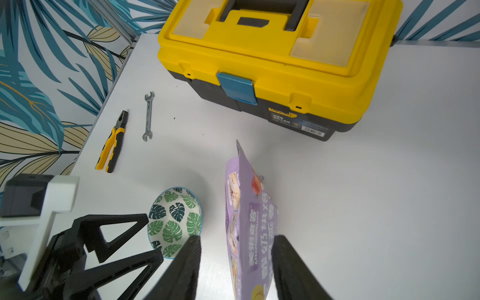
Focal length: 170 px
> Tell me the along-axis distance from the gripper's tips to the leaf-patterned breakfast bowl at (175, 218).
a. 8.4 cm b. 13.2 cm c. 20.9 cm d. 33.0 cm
c
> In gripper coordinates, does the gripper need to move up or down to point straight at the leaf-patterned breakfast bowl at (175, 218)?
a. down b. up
a
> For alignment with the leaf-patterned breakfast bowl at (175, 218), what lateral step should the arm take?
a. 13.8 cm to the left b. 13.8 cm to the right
a
